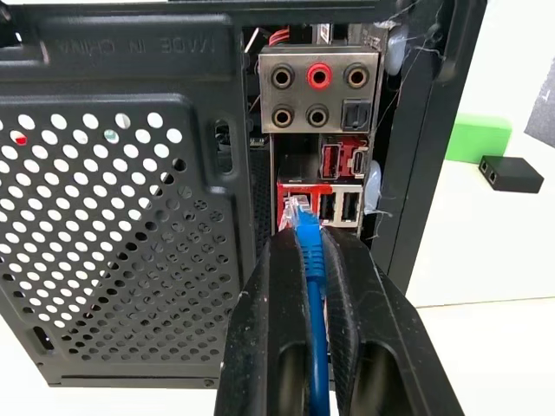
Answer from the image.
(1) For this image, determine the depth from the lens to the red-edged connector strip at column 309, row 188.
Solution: around 13.0 centimetres
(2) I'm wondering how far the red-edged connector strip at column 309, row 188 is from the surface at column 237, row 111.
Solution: around 4.0 centimetres
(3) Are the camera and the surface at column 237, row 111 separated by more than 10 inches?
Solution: no
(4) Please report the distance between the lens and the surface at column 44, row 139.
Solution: around 11.6 centimetres
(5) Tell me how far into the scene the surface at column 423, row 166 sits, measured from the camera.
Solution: around 12.4 centimetres
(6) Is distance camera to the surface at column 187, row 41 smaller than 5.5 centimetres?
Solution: no
